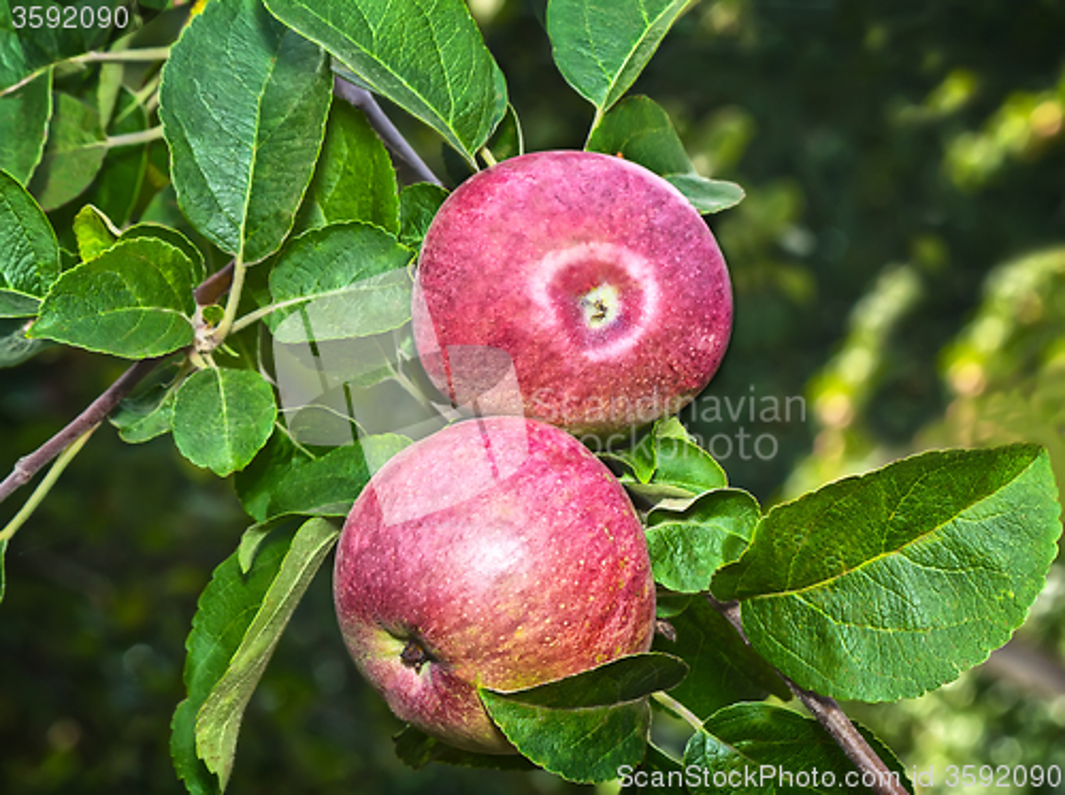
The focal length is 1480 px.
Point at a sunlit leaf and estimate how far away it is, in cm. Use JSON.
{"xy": [222, 418], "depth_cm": 35.2}
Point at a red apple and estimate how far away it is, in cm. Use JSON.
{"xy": [488, 572], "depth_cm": 33.0}
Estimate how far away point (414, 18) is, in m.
0.357
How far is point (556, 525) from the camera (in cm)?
33.5
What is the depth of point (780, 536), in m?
0.349
